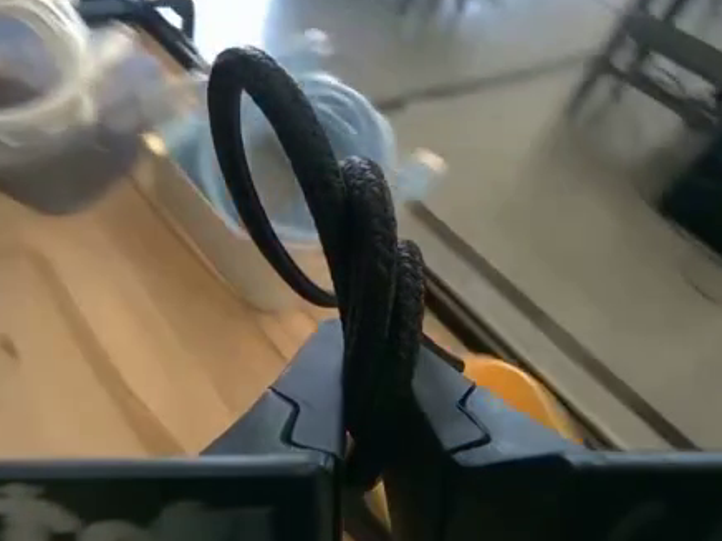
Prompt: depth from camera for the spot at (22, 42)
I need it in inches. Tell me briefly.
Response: Seen from the camera, the spot at (22, 42) lies at a depth of 16.9 inches.

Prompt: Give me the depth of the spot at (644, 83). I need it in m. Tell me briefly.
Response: From the lens, the spot at (644, 83) is about 2.723 meters away.

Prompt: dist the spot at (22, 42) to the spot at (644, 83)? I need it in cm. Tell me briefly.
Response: The straight-line distance between the spot at (22, 42) and the spot at (644, 83) is 292.9 centimeters.

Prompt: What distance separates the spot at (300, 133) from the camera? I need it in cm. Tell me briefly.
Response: The camera is separated from the spot at (300, 133) by 8.1 centimeters.

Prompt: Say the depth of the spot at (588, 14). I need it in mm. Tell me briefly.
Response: The camera is separated from the spot at (588, 14) by 3967 millimeters.

